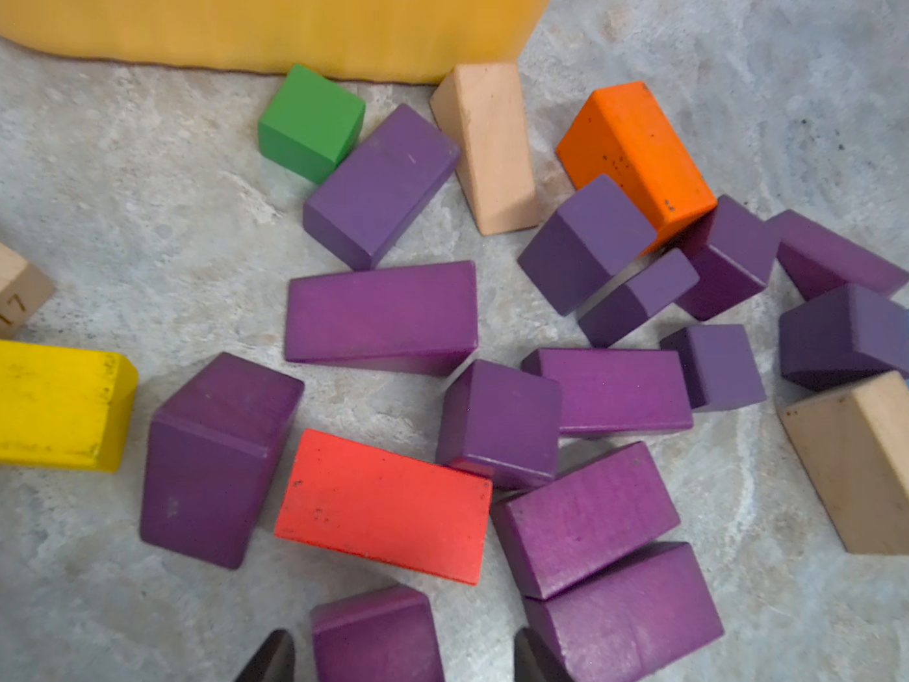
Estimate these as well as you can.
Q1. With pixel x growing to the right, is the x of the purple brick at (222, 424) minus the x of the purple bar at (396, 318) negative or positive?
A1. negative

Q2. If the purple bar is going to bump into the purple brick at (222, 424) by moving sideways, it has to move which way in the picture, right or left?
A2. left

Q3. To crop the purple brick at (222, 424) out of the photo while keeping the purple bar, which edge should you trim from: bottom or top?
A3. bottom

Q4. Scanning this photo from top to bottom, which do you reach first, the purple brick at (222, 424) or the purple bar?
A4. the purple bar

